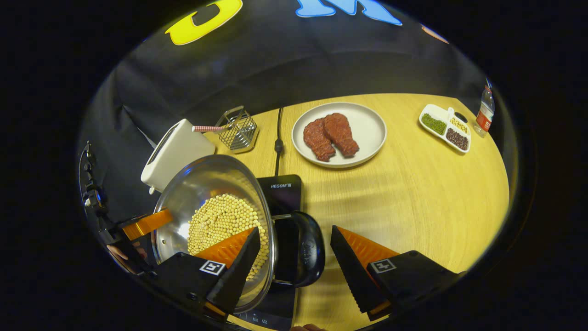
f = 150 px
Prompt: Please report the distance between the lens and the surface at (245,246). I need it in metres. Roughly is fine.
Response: 0.10 m

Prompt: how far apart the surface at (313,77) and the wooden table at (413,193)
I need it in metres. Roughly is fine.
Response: 0.44 m

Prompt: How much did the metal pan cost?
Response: Can't tell from the photo

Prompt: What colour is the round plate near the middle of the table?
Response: The round plate is white.

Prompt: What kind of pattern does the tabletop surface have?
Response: Light wood grain

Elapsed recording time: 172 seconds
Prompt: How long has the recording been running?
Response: 172 seconds

